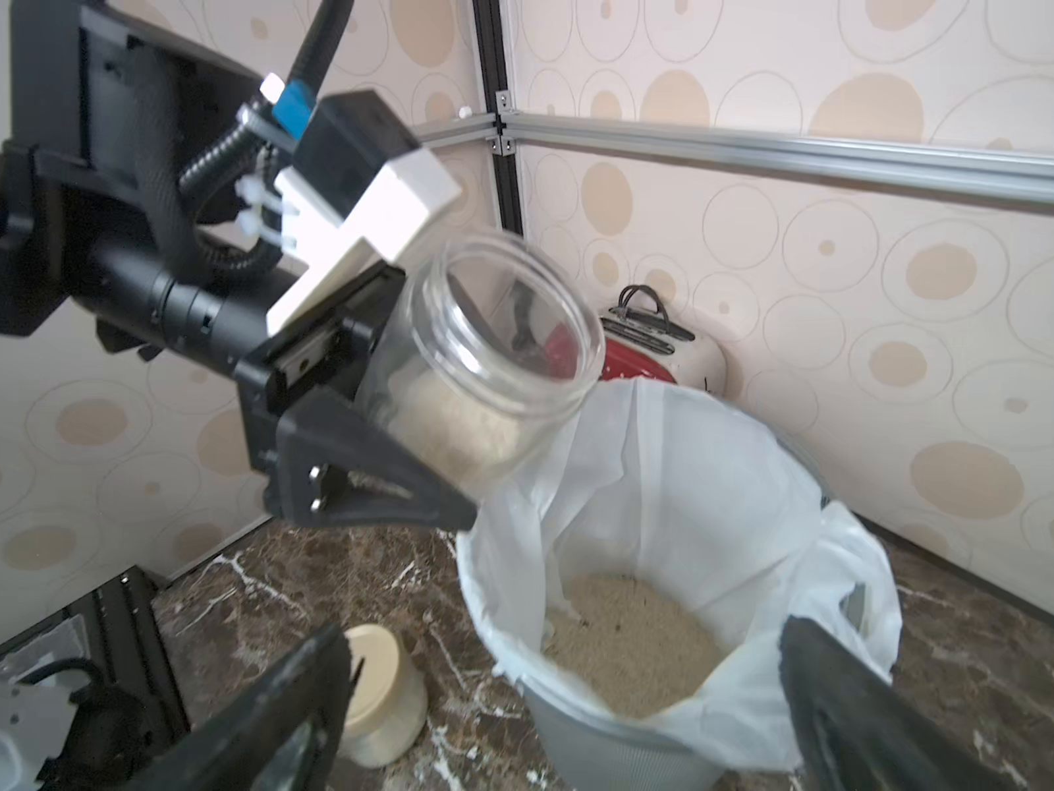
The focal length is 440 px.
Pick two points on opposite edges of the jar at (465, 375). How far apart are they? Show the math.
Real size ~ 9.2 cm
Endpoints: (408, 450), (554, 263)
Size in the image = sqrt((554 - 408)**2 + (450 - 263)**2) = 237 px
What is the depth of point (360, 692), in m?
0.381
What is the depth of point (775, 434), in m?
0.349
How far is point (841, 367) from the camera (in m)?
0.586
